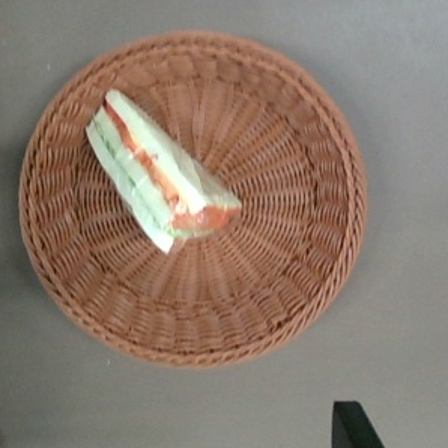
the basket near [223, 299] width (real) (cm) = 29.4
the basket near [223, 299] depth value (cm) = 54.5
